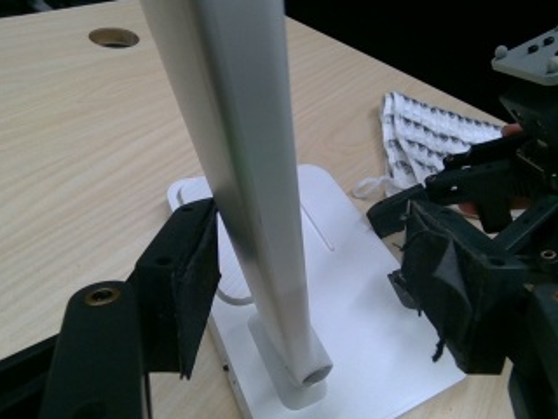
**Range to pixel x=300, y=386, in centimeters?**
16.8 cm.

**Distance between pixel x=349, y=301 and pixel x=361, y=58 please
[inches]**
15.1 in.

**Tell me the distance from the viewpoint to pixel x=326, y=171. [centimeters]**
31.2 cm.

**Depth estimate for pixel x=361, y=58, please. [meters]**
0.495 m.

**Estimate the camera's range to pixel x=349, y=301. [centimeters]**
21.2 cm.

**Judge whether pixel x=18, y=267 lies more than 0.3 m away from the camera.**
No.

